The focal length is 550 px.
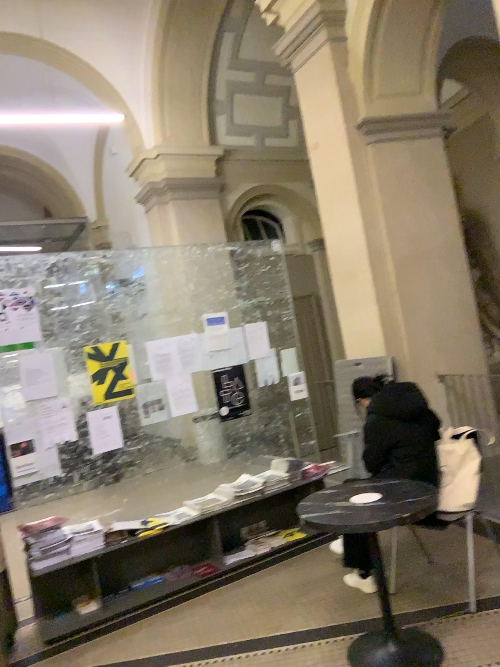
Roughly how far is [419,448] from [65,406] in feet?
7.64

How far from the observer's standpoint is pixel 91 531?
3.59 meters

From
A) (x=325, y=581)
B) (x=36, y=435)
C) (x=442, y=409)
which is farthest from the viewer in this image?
(x=442, y=409)

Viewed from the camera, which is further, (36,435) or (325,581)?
(36,435)

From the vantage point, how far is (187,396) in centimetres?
423

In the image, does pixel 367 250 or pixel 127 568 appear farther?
pixel 367 250

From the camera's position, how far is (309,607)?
3.05m

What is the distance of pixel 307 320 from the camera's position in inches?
195

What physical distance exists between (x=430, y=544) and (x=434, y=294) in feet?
6.87

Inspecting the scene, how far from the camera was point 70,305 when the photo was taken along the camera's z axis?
3.88m

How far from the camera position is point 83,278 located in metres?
3.95

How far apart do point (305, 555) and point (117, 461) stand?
1.46 meters

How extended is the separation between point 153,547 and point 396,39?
4.45 meters

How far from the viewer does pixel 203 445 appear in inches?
167

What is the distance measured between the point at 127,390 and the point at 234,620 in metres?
1.71

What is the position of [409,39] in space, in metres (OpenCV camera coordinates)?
(1.35, -2.43, 4.68)

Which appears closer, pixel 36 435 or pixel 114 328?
pixel 36 435

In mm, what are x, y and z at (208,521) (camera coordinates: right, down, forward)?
(-296, 1426, 4051)

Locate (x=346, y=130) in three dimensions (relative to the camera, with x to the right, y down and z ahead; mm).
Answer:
(832, -1669, 4715)

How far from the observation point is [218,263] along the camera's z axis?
4496mm

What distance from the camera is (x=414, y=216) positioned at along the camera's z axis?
4.75 meters

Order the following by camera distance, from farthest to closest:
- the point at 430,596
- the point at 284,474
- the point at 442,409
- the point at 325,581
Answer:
the point at 442,409
the point at 284,474
the point at 325,581
the point at 430,596

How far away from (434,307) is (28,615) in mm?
3772
